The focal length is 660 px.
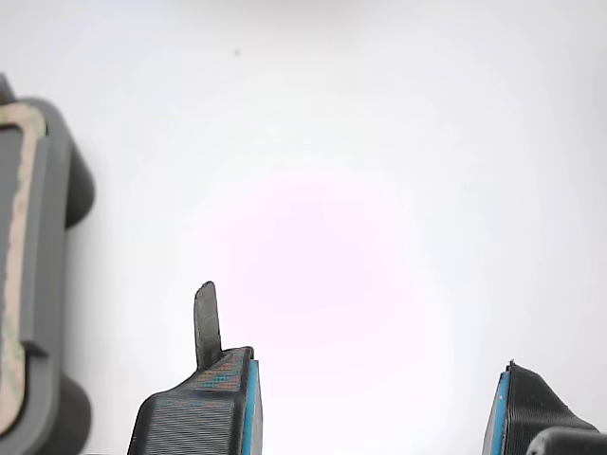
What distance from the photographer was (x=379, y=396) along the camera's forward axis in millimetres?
278

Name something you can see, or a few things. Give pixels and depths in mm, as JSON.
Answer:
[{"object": "holder", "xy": [52, 238], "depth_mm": 248}]

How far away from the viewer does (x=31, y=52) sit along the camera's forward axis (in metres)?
0.359

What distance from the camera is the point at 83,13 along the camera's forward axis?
0.371 meters

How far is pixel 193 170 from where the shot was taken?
0.323m

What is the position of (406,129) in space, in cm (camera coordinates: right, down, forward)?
(4.8, -5.9, 33.5)

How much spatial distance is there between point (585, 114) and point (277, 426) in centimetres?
24.3

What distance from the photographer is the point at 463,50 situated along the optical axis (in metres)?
0.359

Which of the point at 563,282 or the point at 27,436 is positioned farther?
the point at 563,282

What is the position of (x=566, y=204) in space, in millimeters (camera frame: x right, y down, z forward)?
(132, -20, 318)

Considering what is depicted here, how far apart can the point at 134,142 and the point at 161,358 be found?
0.117m

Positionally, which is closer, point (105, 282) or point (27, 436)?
point (27, 436)

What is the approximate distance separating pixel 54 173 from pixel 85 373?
3.63 inches

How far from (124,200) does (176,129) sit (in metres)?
0.048

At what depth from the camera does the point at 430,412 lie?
27.5 centimetres

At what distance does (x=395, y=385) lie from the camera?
28.0 cm

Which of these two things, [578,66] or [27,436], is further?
[578,66]

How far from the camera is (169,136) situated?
33.1 cm
